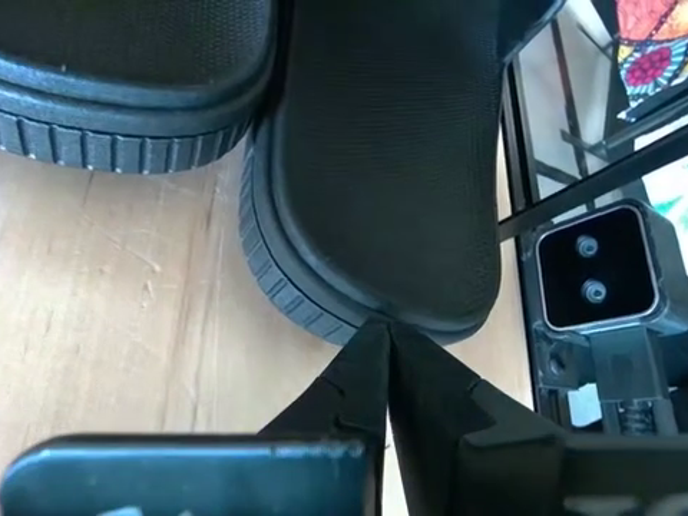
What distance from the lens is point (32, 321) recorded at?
0.360ft

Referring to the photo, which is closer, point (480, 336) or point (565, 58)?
point (480, 336)

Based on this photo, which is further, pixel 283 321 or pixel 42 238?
pixel 283 321

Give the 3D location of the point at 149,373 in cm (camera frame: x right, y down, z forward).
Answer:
(-5.0, 2.9, 11.9)

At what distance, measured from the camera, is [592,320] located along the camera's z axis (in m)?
0.168

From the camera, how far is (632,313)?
15.7cm

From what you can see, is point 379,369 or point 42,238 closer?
point 379,369

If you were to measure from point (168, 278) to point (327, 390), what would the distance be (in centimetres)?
7.6

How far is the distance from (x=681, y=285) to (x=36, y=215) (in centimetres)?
20.1

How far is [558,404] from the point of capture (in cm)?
18.5

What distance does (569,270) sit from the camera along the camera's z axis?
0.179m

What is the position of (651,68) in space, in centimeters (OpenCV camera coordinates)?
(128.7, -79.6, 190.9)

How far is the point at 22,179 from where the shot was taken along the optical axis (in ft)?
0.390

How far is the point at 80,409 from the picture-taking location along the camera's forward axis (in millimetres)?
109

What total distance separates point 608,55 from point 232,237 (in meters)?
2.621

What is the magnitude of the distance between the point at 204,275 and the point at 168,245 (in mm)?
13

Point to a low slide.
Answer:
(377, 159)

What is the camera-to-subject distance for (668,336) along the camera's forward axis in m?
0.164
